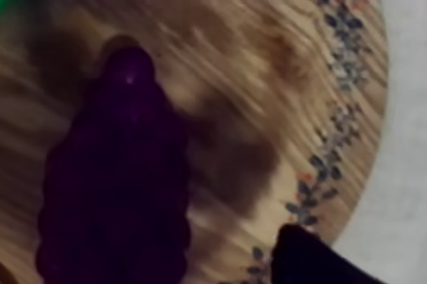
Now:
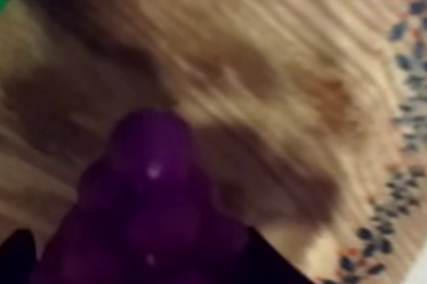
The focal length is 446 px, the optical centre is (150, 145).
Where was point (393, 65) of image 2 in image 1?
[323, 23]
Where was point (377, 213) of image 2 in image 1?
[324, 143]
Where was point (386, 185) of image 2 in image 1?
[329, 118]
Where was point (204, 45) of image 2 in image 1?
[179, 12]
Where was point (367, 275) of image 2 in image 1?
[323, 199]
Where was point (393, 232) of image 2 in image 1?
[340, 159]
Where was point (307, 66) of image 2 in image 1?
[256, 26]
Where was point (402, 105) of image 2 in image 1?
[334, 54]
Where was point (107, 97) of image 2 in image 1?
[107, 53]
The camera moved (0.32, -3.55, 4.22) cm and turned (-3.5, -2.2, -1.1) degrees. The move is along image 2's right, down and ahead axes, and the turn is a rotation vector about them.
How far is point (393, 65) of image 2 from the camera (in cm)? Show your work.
Match in image 1: (323, 23)
Lens distortion: too large to triangulate
Estimated depth ≈ 12.5 cm
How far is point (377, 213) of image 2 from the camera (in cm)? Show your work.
Match in image 1: (324, 143)
Lens distortion: too large to triangulate
Estimated depth ≈ 14.4 cm
